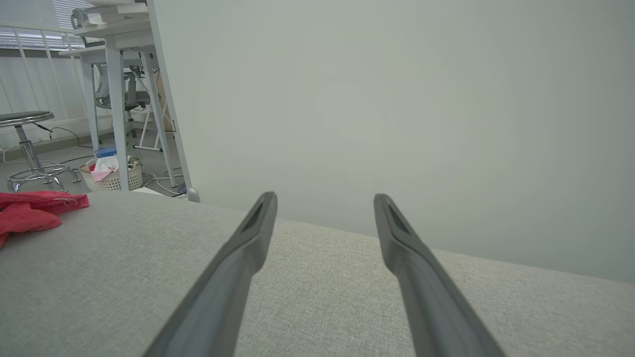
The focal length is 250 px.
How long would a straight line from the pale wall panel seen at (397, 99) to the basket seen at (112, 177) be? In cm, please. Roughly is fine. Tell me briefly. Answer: Straight line: 147 centimetres.
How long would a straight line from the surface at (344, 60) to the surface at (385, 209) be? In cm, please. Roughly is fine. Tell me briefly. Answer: Straight line: 43 centimetres.
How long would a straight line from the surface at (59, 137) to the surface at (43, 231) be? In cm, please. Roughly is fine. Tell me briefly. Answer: Straight line: 298 centimetres.
